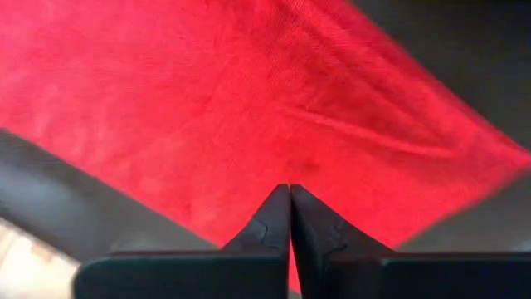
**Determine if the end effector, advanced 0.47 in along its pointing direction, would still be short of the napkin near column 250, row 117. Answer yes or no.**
Yes.

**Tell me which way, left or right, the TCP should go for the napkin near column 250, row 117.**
Left.

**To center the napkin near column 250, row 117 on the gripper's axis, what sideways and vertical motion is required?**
0.7 in to the left, 1.1 in up.

